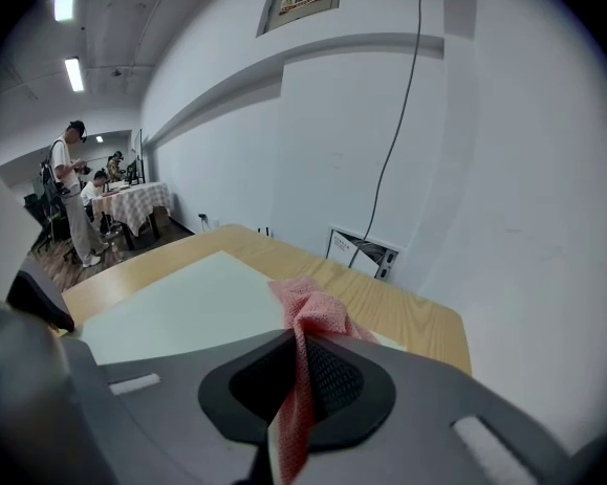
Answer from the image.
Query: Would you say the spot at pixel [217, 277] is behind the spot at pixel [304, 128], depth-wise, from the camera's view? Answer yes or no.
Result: No.
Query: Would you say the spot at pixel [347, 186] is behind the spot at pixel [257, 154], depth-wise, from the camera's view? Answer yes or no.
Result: No.
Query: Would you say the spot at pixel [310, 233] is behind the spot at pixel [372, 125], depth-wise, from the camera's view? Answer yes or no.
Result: Yes.
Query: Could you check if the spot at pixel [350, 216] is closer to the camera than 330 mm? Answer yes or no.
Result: No.
